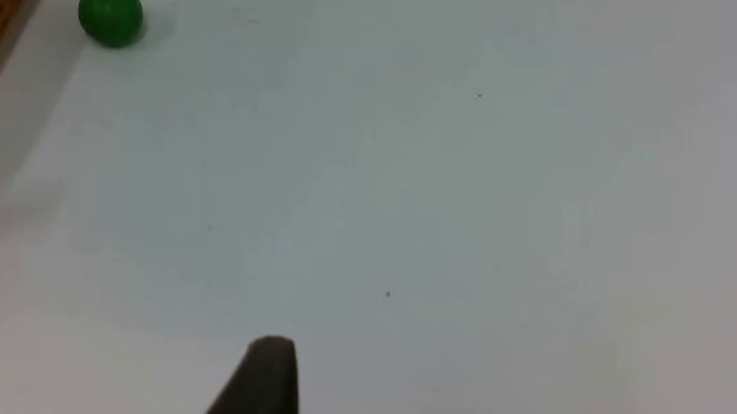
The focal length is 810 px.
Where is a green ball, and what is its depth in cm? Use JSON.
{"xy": [111, 5], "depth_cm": 55.6}
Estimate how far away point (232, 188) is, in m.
0.497
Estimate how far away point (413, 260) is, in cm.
46.2
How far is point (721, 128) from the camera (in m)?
0.526
